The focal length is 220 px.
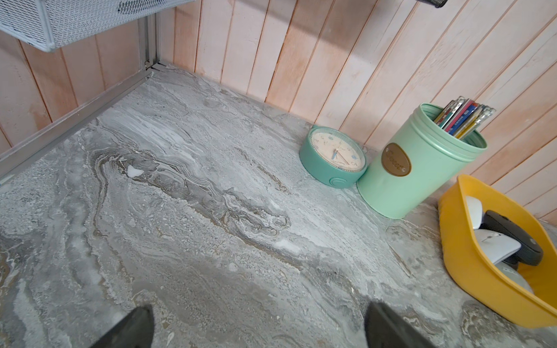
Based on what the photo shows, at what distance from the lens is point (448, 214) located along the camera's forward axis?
0.419m

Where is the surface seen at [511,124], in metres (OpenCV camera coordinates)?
(0.492, -0.096, 0.529)

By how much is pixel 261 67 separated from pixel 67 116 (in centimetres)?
38.0

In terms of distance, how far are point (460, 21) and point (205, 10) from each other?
1.559ft

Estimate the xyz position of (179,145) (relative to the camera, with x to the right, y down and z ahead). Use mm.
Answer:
(-156, -41, 344)

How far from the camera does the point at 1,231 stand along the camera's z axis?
19.2 cm

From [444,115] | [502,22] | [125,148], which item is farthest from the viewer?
[502,22]

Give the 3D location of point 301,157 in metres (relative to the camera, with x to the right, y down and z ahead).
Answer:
(0.040, -0.027, 0.424)

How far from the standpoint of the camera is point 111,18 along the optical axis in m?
0.239

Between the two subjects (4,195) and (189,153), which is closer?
(4,195)

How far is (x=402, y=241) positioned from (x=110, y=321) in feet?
1.318

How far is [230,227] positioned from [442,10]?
1.644 feet

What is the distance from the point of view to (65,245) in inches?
8.08

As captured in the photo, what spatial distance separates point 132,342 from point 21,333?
0.183 m

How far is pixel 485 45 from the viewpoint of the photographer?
1.491 feet

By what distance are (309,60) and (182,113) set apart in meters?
0.287

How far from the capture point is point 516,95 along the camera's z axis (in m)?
0.496

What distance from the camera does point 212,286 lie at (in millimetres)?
230

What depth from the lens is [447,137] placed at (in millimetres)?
313

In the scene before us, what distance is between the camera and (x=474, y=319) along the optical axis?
329mm

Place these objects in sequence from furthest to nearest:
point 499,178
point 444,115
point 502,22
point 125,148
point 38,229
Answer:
1. point 499,178
2. point 502,22
3. point 444,115
4. point 125,148
5. point 38,229

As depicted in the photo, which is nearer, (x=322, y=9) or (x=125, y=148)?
(x=125, y=148)

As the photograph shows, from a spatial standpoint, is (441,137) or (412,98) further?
(412,98)
